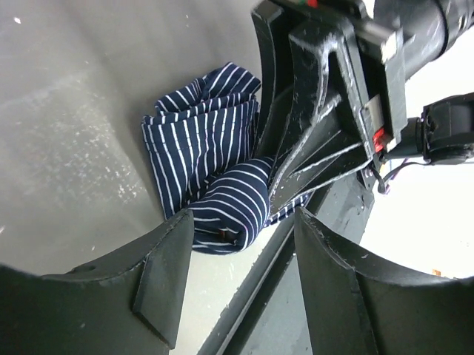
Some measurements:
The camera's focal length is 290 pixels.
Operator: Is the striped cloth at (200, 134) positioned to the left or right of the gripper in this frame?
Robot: Should be left.
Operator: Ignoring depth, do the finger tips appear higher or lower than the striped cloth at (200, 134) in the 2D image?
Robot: The finger tips are lower in the 2D image.
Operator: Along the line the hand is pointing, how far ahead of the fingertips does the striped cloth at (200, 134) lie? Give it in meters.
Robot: 0.051 m in the pointing direction.
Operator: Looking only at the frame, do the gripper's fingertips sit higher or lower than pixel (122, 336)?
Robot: The gripper's fingertips are higher in the frame.
